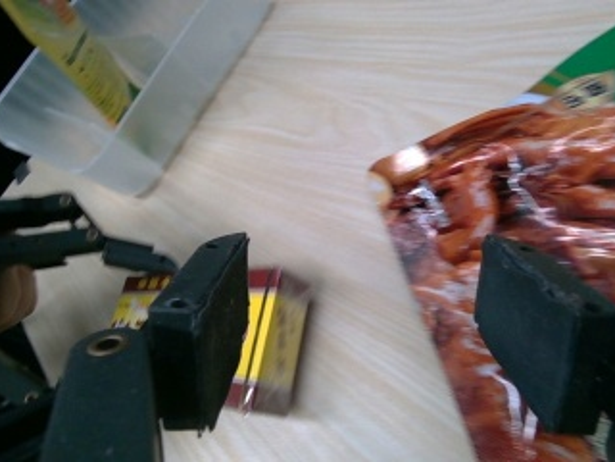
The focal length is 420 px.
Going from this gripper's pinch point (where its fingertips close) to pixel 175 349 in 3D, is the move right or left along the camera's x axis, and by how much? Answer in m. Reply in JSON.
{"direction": "left", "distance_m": 0.035}

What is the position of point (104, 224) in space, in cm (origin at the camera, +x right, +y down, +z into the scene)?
(-17.2, -0.6, 36.1)

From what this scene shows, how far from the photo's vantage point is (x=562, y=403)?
0.069 meters

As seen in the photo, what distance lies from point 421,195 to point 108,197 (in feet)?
0.994

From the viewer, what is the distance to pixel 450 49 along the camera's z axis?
22.4 centimetres

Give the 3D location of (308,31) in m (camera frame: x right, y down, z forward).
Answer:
(0.001, -0.151, 0.316)

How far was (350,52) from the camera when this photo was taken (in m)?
0.274

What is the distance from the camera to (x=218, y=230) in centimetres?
26.9

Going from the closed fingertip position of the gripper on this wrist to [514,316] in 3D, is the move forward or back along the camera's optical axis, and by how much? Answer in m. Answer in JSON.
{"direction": "back", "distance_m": 0.029}

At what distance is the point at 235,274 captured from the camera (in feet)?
0.287

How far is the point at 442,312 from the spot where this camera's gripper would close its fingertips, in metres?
0.063

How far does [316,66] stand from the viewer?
29.0 cm

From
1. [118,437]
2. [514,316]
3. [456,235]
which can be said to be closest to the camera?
[118,437]

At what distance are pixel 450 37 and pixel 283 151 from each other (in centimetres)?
11.7

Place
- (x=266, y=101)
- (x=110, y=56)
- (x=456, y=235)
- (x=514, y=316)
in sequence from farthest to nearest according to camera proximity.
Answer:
(x=110, y=56) → (x=266, y=101) → (x=456, y=235) → (x=514, y=316)

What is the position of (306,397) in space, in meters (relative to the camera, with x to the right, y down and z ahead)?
(0.000, 0.072, 0.181)

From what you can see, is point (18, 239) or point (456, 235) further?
point (18, 239)

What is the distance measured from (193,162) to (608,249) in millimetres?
274

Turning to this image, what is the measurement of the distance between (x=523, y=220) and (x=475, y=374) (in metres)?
0.057

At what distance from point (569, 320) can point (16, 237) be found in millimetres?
233

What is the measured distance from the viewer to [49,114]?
38.4 centimetres

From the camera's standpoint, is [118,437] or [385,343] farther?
[385,343]

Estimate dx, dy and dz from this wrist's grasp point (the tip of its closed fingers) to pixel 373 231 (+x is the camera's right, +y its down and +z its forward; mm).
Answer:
(19, -6, 87)

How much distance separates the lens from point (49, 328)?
1.103 feet

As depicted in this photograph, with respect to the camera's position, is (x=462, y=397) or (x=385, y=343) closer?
(x=462, y=397)

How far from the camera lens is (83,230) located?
221 millimetres

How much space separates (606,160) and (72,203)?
23.9cm
